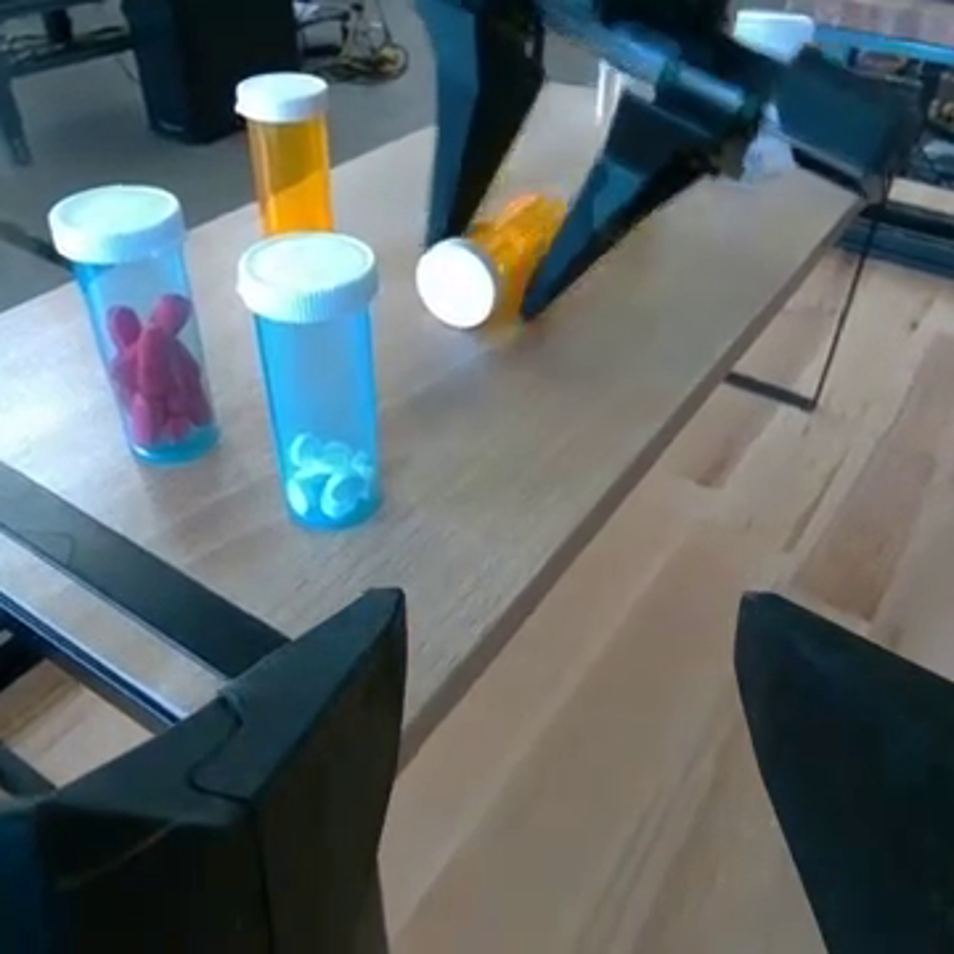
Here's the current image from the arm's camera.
To line up on the white cap seen at (117, 223), the camera view shows the gripper should go up.
Relative to the jaws and in their own frame, the yellow bottle seen at (478, 266) is 0.020 meters left, 0.029 meters up and 0.164 meters forward.
In the pointing direction, the distance still to close between the jaws and the white cap seen at (117, 223) is 0.097 meters.
The left/right displacement of the white cap seen at (117, 223) relative to the tool tip is 0.096 meters left.
